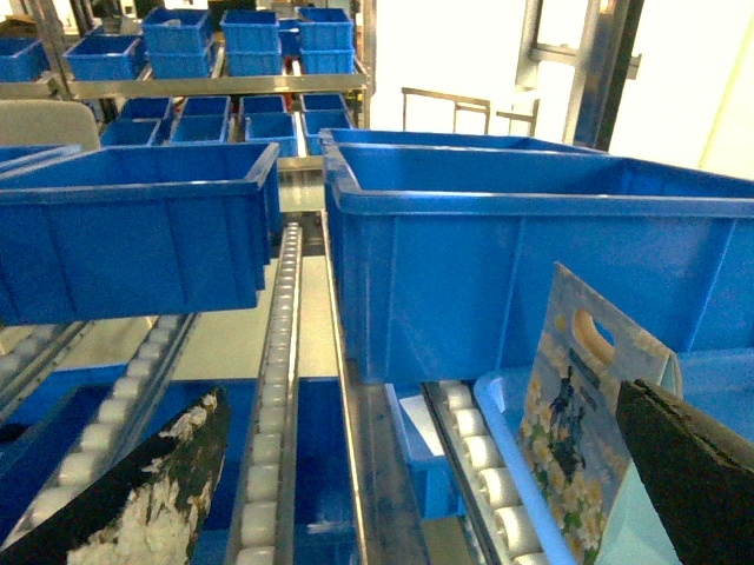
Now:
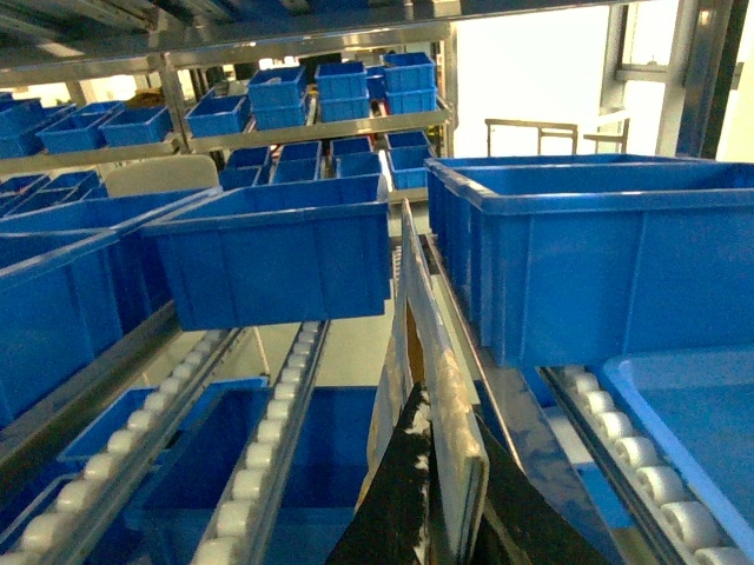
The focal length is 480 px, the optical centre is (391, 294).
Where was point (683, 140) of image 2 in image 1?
[581, 127]
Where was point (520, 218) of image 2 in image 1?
[383, 218]
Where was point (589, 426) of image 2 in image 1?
[455, 451]
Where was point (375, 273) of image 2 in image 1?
[244, 261]
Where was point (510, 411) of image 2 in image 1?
[366, 442]
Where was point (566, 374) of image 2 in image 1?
[440, 387]
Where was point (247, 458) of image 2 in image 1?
[34, 508]
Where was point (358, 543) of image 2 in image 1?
on the gripper
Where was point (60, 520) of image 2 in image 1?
out of view
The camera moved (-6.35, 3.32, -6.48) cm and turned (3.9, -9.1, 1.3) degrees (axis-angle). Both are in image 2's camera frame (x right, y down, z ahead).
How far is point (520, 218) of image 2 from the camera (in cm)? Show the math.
Same point in image 1: (383, 218)
Lens distortion: small
Corrected for the turn = (383, 218) rotated by (-3.9, 9.1, -1.3) degrees = (458, 250)
Disparity in x = 458 - 520 = -62 px
Pixels from centre = 458 - 391 = 67 px
Depth = (focal length * move right - pixels from centre * move ahead) / disparity = (480 * (-6.35) - 67 * (-6.48)) / (-62) = (-3048 - (-434.16)) / (-62) = -2613.84 / (-62) = 42.2 cm
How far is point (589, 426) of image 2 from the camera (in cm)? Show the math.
Same point in image 1: (455, 451)
Lens distortion: small
Corrected for the turn = (455, 451) rotated by (-3.9, 9.1, -1.3) degrees = (542, 492)
Disparity in y = 492 - 426 = 66 px
Pixels from centre = 492 - 294 = 198 px
Depth = (focal length * move down - pixels from centre * move ahead) / disparity = (480 * 3.32 - 198 * (-6.48)) / 66 = (1593.6 - (-1283.04)) / 66 = 2876.64 / 66 = 43.6 cm
